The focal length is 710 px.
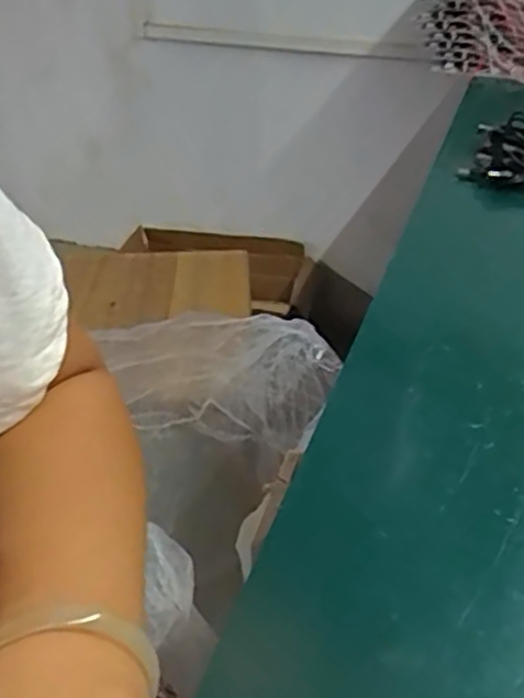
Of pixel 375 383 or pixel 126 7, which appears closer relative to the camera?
pixel 375 383

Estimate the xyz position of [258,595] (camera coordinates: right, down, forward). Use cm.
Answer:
(-0.1, 11.4, 32.7)

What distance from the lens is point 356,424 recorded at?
1.411 ft

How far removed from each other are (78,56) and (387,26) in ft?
2.26

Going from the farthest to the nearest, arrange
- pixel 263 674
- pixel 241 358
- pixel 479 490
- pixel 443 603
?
pixel 241 358, pixel 479 490, pixel 443 603, pixel 263 674

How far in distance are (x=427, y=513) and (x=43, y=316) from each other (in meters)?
0.22

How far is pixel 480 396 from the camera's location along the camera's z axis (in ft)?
1.51

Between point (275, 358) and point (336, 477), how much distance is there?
25.1cm

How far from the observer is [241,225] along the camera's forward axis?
6.112 feet

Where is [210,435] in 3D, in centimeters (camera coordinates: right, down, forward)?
(-5.1, 8.7, 71.3)

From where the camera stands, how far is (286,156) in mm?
1784

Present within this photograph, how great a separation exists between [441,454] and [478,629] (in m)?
0.12

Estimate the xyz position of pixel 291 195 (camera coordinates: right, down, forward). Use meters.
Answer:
(0.076, -0.387, 1.797)

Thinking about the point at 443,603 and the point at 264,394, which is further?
the point at 264,394

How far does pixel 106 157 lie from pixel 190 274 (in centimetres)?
70.8

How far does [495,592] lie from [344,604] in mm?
74

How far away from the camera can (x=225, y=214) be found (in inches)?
73.66

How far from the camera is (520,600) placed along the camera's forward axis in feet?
1.08

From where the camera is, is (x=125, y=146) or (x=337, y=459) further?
(x=125, y=146)

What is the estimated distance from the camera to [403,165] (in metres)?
1.57

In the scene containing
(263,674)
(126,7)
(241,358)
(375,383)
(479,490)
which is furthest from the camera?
(126,7)

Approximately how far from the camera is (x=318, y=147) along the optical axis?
1.73m

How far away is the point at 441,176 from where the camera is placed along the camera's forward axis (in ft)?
2.61
